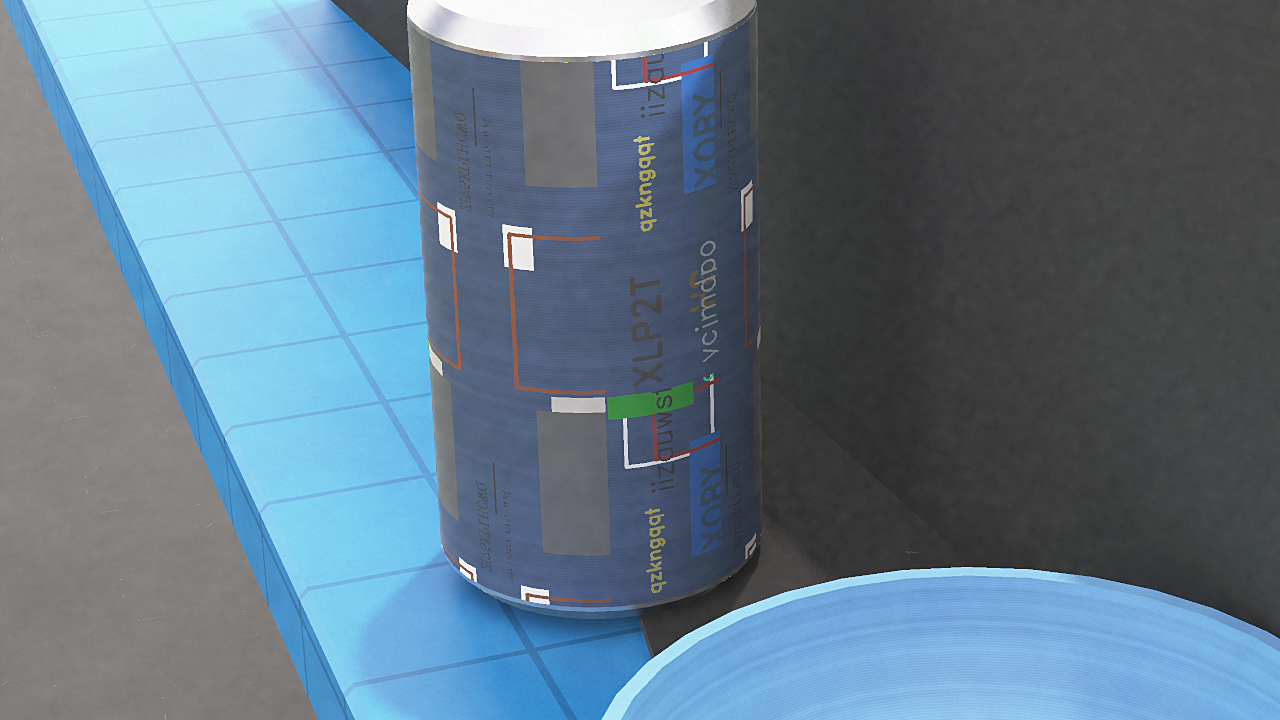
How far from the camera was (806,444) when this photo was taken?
0.62m

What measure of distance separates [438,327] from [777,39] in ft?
0.38

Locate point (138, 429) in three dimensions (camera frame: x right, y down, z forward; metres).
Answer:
(-0.475, 0.066, 2.685)

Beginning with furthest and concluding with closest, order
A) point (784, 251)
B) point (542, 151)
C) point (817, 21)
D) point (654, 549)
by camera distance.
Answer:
1. point (784, 251)
2. point (817, 21)
3. point (654, 549)
4. point (542, 151)

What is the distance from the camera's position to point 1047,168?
515 millimetres

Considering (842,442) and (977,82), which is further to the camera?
(842,442)

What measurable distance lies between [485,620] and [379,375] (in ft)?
0.39

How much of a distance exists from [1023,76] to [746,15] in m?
0.05

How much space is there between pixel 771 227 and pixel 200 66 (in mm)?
299

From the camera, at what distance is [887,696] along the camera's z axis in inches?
19.35

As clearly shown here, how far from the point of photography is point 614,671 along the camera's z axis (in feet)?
1.79

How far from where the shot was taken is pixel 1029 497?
1.792 ft

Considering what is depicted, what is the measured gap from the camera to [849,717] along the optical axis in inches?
19.26

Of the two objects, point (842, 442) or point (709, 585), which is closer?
point (709, 585)

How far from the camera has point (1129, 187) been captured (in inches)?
19.30

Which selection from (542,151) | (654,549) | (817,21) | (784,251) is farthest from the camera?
(784,251)

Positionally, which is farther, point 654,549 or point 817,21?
point 817,21

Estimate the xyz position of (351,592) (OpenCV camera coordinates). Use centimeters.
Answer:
(-5.9, 4.7, 57.7)

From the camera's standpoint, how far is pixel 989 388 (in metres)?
0.55

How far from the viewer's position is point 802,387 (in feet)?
2.09

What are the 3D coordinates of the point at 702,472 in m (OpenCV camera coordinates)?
(0.012, 0.022, 0.549)

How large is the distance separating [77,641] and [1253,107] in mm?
1980

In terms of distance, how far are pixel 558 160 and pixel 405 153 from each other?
0.970ft
